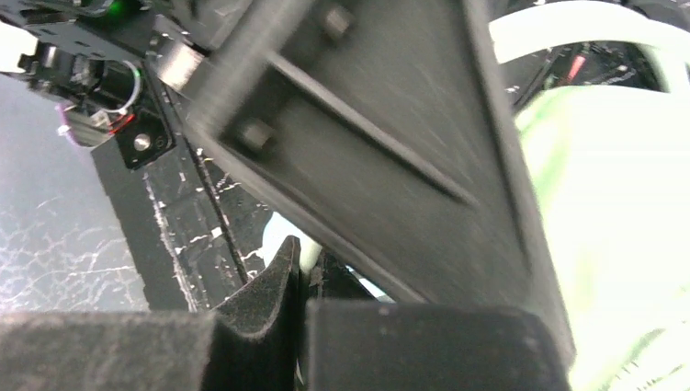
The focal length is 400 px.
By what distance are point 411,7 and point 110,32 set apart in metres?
0.15

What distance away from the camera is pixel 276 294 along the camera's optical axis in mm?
90

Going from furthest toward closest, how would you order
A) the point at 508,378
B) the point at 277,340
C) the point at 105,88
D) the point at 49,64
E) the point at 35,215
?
the point at 35,215 → the point at 105,88 → the point at 49,64 → the point at 277,340 → the point at 508,378

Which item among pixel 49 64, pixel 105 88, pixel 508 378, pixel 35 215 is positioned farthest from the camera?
pixel 35 215

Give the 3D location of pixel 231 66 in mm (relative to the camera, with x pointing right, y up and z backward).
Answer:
(-23, 26, -80)

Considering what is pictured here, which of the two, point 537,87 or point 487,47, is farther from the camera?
point 537,87

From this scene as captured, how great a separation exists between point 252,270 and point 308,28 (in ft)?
1.21

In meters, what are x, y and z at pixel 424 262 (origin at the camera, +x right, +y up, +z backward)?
(0.015, -0.013, -0.077)

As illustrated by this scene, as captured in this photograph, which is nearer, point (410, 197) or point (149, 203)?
point (410, 197)

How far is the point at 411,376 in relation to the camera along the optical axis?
3.1 cm

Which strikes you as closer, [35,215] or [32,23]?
[32,23]

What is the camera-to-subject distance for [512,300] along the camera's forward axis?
74 millimetres

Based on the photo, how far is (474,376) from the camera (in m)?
0.03

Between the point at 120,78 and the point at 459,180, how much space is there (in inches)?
18.78

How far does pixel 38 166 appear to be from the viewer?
506 millimetres

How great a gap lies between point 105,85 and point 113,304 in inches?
9.95

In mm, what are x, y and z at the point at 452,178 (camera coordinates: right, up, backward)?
(20, 3, -77)

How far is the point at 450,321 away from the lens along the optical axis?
3.4 centimetres

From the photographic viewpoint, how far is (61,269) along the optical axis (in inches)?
18.93

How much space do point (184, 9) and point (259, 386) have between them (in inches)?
4.85

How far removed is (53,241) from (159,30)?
434 mm

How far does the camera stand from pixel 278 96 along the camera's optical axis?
83mm

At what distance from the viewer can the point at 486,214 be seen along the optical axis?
76 mm
